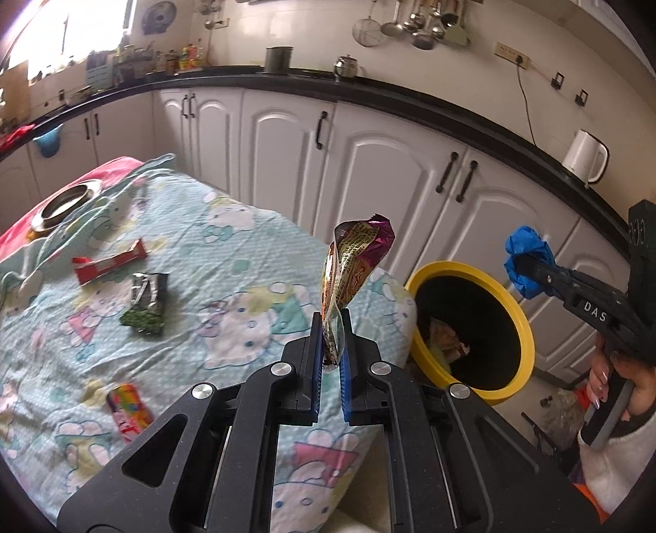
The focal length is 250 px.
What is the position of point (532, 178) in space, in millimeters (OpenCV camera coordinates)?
(530, -213, 467)

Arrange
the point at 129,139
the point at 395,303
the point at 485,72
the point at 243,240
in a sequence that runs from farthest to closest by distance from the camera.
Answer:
1. the point at 129,139
2. the point at 485,72
3. the point at 243,240
4. the point at 395,303

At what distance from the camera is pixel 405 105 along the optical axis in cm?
54.5

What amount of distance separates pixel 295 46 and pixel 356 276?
1.542 metres

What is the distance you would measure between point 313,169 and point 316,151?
0.066 m

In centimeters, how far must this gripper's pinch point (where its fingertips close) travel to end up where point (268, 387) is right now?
6.5

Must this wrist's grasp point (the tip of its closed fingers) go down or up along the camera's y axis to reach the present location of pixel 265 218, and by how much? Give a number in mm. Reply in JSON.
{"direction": "up", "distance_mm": 98}

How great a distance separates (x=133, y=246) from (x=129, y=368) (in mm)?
164

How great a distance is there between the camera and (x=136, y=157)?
3.692 ft

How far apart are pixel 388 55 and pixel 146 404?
1404mm

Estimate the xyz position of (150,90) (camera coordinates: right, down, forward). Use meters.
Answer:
(-1.041, -1.005, 0.948)

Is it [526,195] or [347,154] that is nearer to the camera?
[526,195]

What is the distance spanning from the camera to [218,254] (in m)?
0.293

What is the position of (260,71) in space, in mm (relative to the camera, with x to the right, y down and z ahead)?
(-344, -977, 1003)

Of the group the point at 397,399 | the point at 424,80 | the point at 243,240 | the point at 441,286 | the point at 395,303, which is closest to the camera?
the point at 397,399

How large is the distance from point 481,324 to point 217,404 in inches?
21.25

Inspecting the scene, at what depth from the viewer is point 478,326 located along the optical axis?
46.1 cm

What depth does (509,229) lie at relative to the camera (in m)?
0.582

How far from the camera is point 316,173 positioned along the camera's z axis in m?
0.819

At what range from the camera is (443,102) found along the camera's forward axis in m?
0.896

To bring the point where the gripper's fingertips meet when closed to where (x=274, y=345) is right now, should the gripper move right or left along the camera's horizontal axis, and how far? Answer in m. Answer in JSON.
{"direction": "left", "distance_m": 0.049}

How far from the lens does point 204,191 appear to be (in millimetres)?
383

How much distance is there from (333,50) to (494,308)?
1.352m

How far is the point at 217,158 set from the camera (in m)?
1.025

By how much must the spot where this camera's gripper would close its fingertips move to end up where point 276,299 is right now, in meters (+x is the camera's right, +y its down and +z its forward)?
(-0.054, 0.006, 0.132)

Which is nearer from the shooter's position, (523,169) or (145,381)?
(145,381)

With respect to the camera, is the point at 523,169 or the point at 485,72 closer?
the point at 523,169
